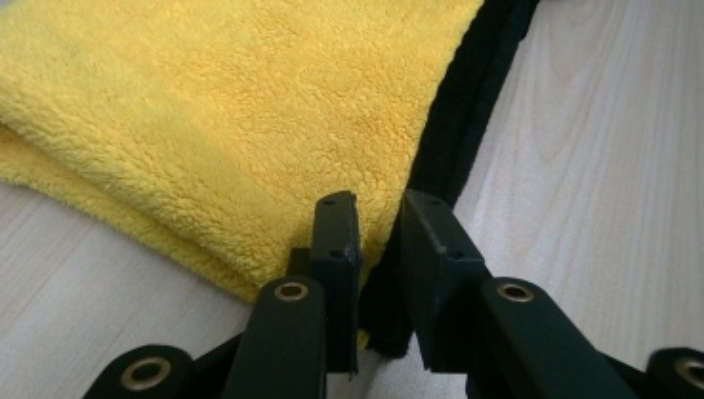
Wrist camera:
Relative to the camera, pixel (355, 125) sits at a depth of 13.3 cm.
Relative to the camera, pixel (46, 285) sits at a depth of 10.8 cm.
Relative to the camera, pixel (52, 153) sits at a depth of 10.9 cm.
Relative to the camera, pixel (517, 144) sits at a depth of 15.0 cm.
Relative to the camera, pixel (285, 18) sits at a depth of 15.3 cm.
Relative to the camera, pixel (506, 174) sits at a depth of 14.3 cm.
